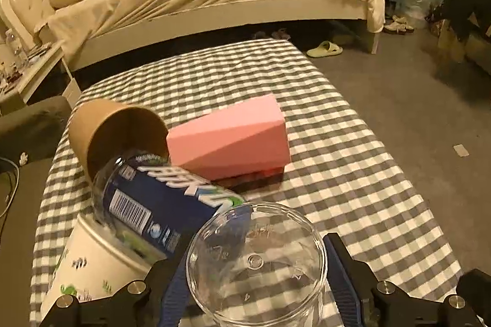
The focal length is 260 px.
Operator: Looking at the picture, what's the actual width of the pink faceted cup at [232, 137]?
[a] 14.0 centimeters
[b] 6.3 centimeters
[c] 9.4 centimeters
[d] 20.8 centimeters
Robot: [c] 9.4 centimeters
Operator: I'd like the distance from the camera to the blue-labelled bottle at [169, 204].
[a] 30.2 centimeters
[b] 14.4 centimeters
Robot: [b] 14.4 centimeters
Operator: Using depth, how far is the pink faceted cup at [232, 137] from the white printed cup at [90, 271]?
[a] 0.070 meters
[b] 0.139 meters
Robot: [b] 0.139 meters
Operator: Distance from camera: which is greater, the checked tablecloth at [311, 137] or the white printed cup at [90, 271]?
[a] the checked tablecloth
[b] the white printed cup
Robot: [a] the checked tablecloth
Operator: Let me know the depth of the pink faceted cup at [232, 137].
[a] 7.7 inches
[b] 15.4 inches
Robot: [a] 7.7 inches
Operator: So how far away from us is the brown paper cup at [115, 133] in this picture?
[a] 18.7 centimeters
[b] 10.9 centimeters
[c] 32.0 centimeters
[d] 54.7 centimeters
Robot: [a] 18.7 centimeters
